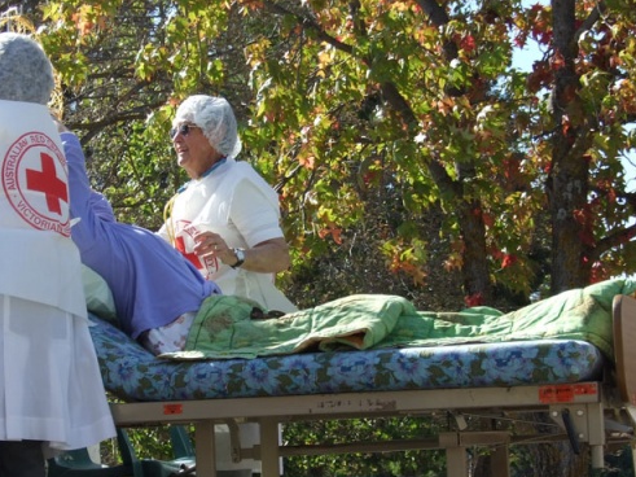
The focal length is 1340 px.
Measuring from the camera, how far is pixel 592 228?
10.00 meters

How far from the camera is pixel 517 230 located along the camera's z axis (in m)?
11.1

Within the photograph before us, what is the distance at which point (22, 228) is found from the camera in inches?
159

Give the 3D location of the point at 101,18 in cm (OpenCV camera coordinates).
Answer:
(-172, -175, 1062)

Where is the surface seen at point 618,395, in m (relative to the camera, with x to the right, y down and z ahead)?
(0.92, 0.48, 4.14)

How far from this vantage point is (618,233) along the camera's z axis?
33.5ft

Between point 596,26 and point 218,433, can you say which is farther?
point 596,26

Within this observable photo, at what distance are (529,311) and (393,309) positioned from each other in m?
0.43

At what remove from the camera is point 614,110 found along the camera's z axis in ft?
31.5

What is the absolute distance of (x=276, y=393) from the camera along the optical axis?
411cm

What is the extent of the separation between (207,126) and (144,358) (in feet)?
4.73

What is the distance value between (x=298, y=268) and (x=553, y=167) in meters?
3.53

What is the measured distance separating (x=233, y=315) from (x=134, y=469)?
107 cm

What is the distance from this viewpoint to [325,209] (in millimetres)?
11343

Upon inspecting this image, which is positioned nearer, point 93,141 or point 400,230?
point 400,230

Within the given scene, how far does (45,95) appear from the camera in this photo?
4.37 meters

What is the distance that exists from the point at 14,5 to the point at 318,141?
27.1 ft

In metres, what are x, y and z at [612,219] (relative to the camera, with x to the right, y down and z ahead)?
(2.25, -0.14, 10.42)

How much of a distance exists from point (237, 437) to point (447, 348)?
4.36 feet

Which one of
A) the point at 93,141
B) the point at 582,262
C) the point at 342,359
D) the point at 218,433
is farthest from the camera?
the point at 93,141

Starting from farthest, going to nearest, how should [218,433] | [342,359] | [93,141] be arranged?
[93,141]
[218,433]
[342,359]

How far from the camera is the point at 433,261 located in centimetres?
1796

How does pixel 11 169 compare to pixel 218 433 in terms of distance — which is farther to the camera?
pixel 218 433
